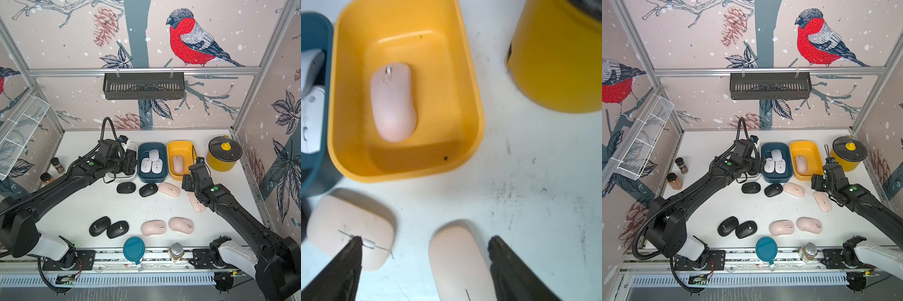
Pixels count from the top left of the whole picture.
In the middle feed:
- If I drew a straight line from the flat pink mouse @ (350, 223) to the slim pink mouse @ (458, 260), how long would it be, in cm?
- Around 12.6cm
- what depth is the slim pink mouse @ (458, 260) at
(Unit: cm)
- Around 18.4cm
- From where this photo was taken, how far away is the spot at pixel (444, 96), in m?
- Around 0.250m
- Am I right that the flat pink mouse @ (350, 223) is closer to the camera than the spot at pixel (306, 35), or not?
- Yes
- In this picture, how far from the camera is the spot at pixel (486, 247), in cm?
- Around 20.5cm
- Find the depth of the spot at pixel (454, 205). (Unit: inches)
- Around 8.4in
